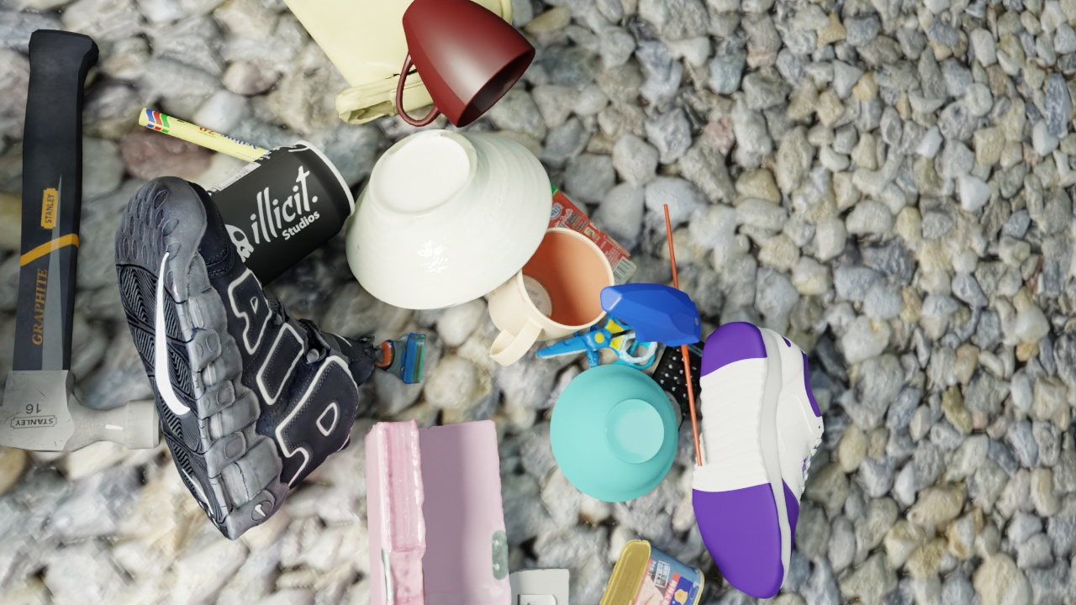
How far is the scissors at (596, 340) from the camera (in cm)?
69.7
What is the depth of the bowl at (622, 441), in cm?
66.8
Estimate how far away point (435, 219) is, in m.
0.575
